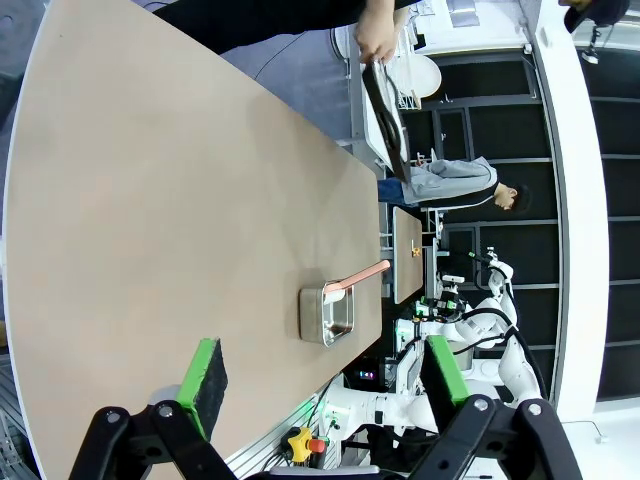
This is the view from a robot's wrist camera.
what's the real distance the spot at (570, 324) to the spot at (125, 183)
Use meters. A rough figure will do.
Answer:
4.31m
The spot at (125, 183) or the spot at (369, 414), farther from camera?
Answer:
the spot at (369, 414)
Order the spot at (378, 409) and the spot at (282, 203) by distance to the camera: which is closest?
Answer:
the spot at (282, 203)
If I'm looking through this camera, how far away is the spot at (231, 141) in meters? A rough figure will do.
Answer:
0.52m
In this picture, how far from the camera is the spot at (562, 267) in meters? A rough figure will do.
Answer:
3.56m
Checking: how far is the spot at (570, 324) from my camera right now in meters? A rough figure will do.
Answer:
3.30m
